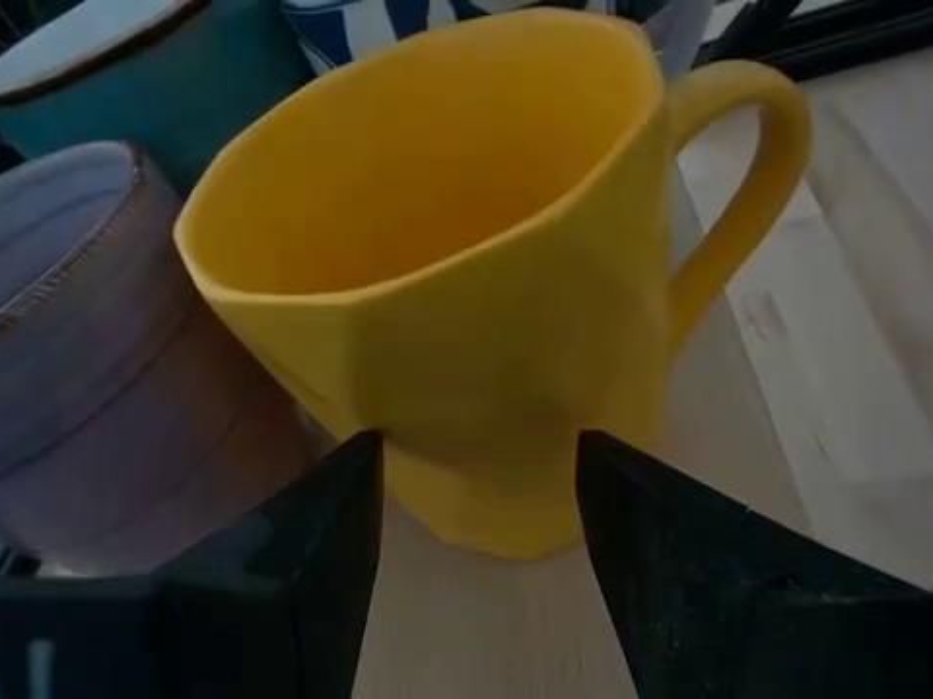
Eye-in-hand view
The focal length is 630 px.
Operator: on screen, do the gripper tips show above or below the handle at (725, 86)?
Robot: Below
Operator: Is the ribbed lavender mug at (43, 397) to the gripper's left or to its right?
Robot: Left
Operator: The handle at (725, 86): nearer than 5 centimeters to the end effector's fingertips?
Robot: Nope
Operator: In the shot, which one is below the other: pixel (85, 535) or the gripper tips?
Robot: Pixel (85, 535)
